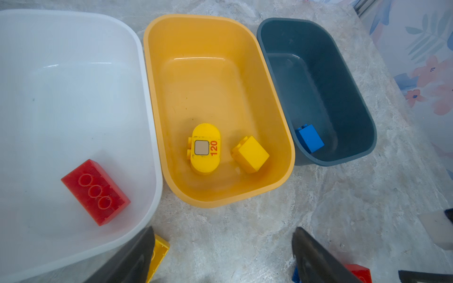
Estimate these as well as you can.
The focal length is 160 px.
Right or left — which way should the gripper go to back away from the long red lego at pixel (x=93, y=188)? Right.
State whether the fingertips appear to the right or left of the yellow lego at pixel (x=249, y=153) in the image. Left.
